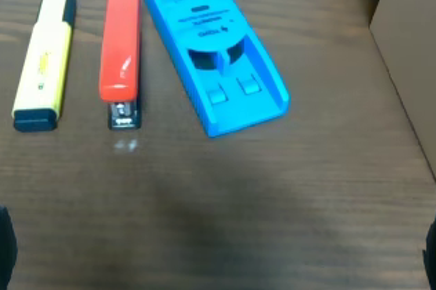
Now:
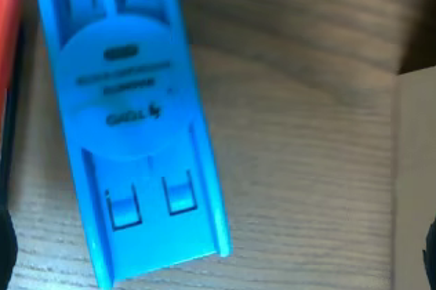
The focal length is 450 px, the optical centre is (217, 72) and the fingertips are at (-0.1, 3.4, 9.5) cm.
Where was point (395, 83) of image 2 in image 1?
[368, 31]
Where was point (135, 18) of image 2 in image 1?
out of view
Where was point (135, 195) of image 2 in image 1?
[221, 87]
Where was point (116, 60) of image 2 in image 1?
[198, 11]
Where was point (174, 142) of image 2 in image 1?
[239, 58]
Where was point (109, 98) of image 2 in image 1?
[198, 26]
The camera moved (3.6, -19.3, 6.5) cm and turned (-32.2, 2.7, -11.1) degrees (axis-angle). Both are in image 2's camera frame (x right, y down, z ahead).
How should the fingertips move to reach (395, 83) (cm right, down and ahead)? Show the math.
Same point in image 1: (368, 31)
Lens distortion: small
Corrected for the turn = (368, 31) rotated by (32.2, -2.7, 11.1) degrees = (410, -227)
Shift in y = -227 − 83 = -310 px
Pixels from centre = -227 − 72 = -299 px
Depth = (focal length × move down − pixels from centre × move ahead) ÷ shift = (450 × (-19.3) − (-299) × 6.5) ÷ (-310) = (-8685 − (-1943.5)) ÷ (-310) = -6741.5 ÷ (-310) = 21.7 cm
Right of the camera = (x − centre x) × depth ÷ focal length = (395 − 217) × 21.7 ÷ 450 = 8.6 cm
Down from the camera = (y − centre y) × depth ÷ focal length = (83 − 72) × 21.7 ÷ 450 = 0.5 cm
Offset = (right, down, depth) − fingertips = (8.6, 0.5, 21.7) − (-0.1, 3.4, 9.5) = (8.7, -2.9, 12.2) cm
Between the fingers? no
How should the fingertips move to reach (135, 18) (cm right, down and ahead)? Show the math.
Same point in image 1: out of view, so can't triangulate
Depth by eye ≈ 17.2 cm
Right of the camera = (x − centre x) × depth ÷ focal length = (135 − 217) × 17.2 ÷ 450 = -3.1 cm
Down from the camera = (y − centre y) × depth ÷ focal length = (18 − 72) × 17.2 ÷ 450 = -2.1 cm
Offset = (right, down, depth) − fingertips = (-3.1, -2.1, 17.2) − (-0.1, 3.4, 9.5) = (-3.0, -5.5, 7.7) cm
Between the fingers? no
